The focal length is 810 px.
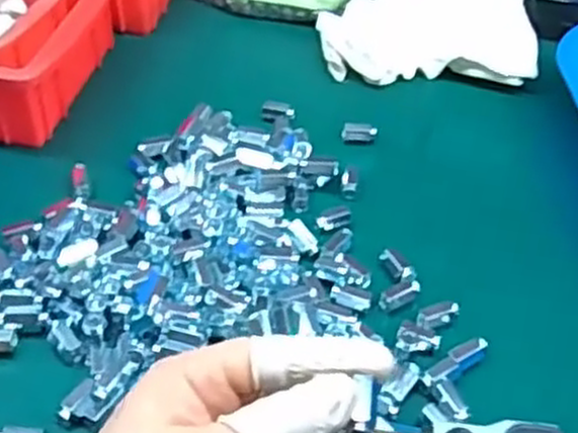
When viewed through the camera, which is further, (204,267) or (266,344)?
(204,267)

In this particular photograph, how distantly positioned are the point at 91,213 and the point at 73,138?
0.09m

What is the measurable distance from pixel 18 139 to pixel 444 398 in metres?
0.30

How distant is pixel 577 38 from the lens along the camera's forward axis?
53.4 centimetres

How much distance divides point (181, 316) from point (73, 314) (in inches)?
2.16

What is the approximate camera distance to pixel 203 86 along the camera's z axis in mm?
573

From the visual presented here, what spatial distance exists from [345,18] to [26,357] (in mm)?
326

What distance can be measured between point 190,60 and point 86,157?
126 mm

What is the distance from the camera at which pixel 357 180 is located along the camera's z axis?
49.2 cm

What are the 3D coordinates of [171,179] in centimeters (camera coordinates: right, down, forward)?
(-6.8, -2.2, 47.4)

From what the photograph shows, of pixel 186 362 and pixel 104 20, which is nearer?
pixel 186 362

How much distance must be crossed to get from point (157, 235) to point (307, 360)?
0.17 m

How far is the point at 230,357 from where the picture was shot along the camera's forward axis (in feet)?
0.95

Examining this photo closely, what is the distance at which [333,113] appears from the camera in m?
0.55

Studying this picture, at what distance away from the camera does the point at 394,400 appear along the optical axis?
1.258 feet

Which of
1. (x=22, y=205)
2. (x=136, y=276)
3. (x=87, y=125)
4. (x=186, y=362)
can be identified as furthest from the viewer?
(x=87, y=125)

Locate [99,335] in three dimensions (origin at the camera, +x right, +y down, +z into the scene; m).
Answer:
(-0.091, 0.057, 0.399)

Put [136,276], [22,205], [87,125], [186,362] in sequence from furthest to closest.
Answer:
1. [87,125]
2. [22,205]
3. [136,276]
4. [186,362]

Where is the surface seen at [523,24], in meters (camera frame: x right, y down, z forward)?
(0.171, -0.140, 0.575)

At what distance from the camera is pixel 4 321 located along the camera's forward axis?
409 millimetres

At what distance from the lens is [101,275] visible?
41.8cm

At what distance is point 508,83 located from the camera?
22.06 inches

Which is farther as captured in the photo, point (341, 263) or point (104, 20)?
point (104, 20)
